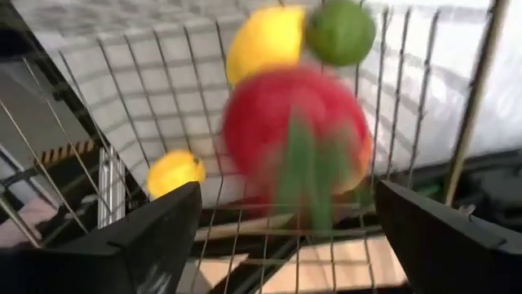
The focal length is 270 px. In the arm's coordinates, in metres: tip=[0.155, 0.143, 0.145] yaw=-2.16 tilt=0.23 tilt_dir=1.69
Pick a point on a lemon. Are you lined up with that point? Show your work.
Lemon: pixel (178, 170)
Going straight down, the gripper lands at: (305, 88)
Gap right in the picture ≈ -0.111 m
Gap up in the picture ≈ -0.071 m
Picture right, in the arm's axes = (cos(yaw), sin(yaw)) = (cos(-2.16), sin(-2.16)) = (-0.556, -0.831)
Picture up, in the arm's axes = (-sin(yaw), cos(yaw)) = (0.831, -0.556)
Move = gap right × picture right + gap up × picture up = -0.111 × (-0.556, -0.831) + (-0.071) × (0.831, -0.556) = (0.003, 0.132) m
Target = tip + move = (0.155, 0.143) + (0.003, 0.132) = (0.158, 0.275) m
Length of the move = √(0.003² + 0.132²) = 0.132 m
Lined up (within 0.02 m)? 0.132 ≥ 0.02, so no
